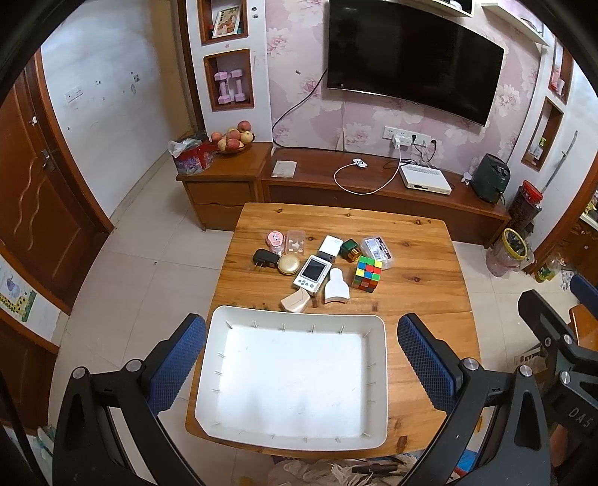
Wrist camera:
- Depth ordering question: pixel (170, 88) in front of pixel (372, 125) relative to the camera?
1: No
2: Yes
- 1: No
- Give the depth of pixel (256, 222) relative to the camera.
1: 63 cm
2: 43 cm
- 1: 63 cm
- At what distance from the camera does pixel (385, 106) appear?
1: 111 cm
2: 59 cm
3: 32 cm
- 1: 111 cm
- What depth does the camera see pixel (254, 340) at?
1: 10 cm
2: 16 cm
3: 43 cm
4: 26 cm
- 3: 43 cm
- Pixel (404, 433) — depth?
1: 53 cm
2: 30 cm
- 2: 30 cm
